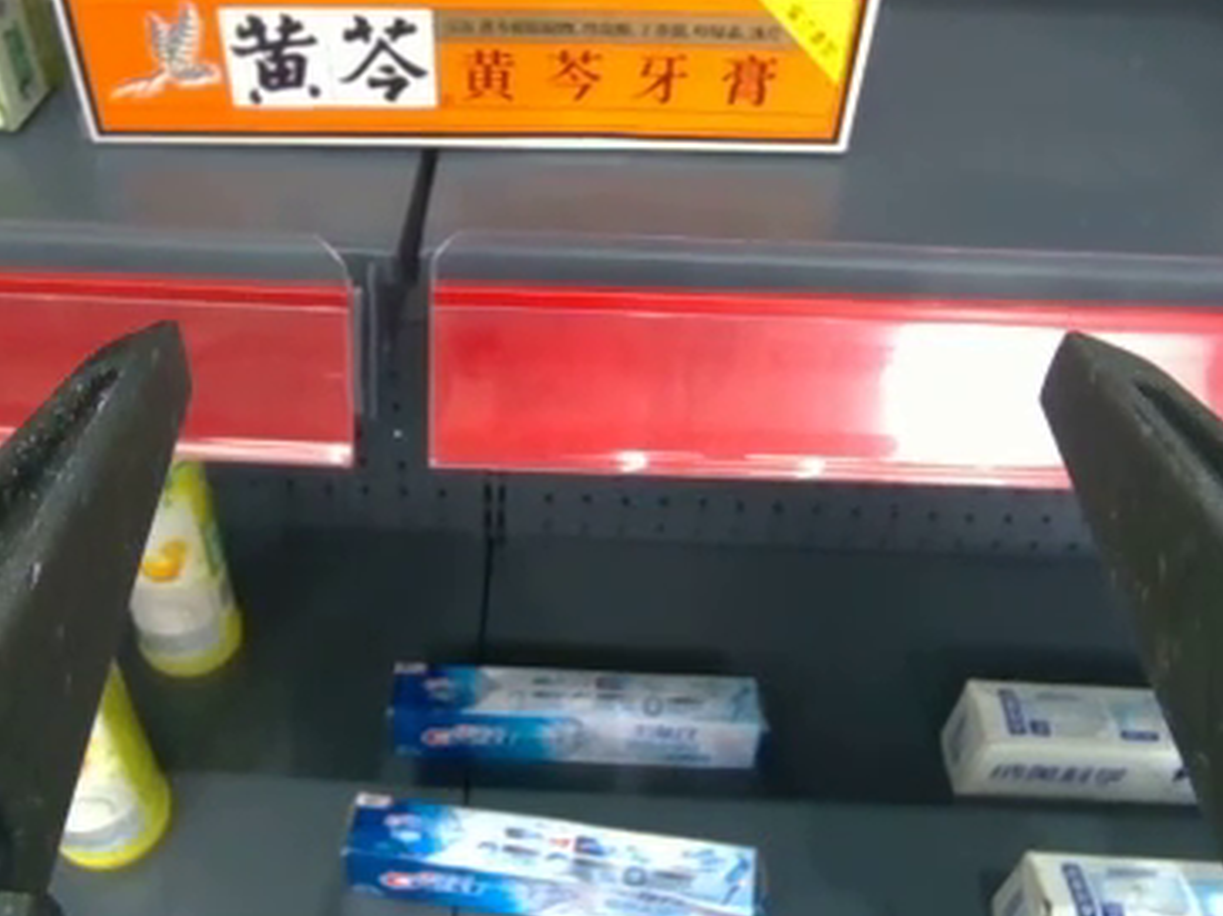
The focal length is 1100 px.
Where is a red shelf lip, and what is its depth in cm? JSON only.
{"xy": [651, 382], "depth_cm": 24.6}
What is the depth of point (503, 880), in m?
0.554
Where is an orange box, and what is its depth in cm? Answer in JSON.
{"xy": [264, 28], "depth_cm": 25.6}
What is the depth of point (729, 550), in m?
0.737
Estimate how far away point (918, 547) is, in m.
0.742
